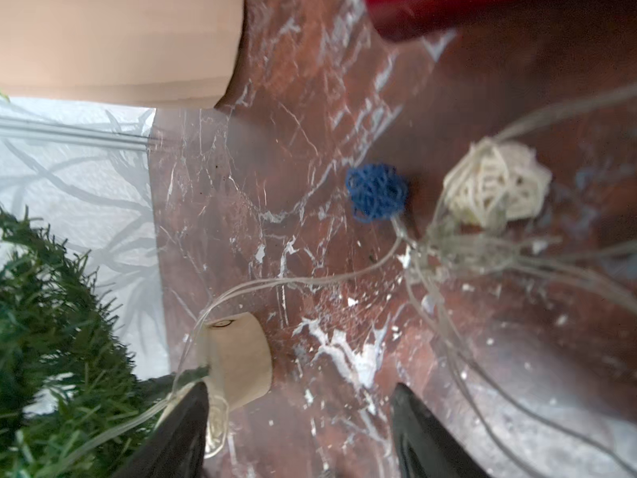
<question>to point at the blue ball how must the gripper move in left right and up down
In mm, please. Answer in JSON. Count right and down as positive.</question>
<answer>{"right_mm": 35, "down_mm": -52}</answer>
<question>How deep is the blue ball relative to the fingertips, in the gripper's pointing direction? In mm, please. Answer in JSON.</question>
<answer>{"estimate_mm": 59}</answer>
